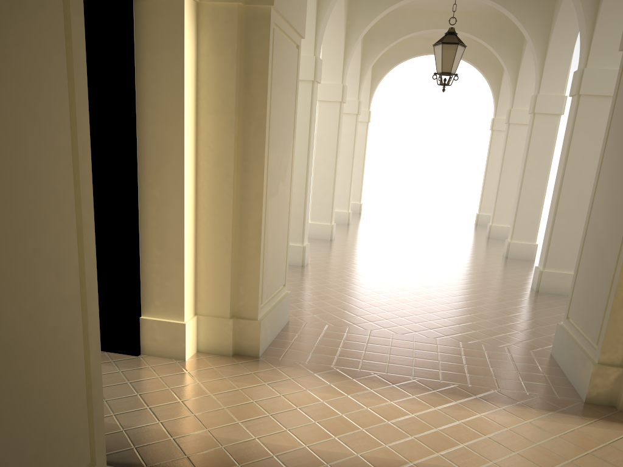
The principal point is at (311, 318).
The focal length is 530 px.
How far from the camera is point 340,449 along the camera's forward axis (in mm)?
4315

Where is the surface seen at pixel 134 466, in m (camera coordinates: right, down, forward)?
(-1.29, 1.08, 3.88)

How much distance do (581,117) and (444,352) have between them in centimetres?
575

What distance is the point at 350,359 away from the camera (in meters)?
6.24

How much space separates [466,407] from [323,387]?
1421 mm

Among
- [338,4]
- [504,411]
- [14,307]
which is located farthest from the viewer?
[338,4]

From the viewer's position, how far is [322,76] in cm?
1359

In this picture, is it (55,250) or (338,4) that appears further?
(338,4)

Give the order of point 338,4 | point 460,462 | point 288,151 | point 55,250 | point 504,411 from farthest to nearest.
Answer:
1. point 338,4
2. point 288,151
3. point 504,411
4. point 460,462
5. point 55,250

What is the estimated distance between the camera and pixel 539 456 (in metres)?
4.42

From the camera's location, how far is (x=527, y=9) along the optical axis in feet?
40.6

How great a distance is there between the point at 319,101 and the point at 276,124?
8760 millimetres

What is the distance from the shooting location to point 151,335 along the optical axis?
5819mm

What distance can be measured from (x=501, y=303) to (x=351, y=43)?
8047 millimetres

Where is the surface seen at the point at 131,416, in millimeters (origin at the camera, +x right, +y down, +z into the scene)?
(-1553, 842, 4586)

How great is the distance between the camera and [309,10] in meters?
9.66

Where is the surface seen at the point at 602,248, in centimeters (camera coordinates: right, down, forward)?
(312, -75, 572)

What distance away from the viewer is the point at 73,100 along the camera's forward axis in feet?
7.93

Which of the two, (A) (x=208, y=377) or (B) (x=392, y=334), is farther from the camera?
(B) (x=392, y=334)

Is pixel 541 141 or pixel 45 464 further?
pixel 541 141

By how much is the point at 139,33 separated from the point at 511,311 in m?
6.73

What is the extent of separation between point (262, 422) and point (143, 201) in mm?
2597

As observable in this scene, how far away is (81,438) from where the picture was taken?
110 inches
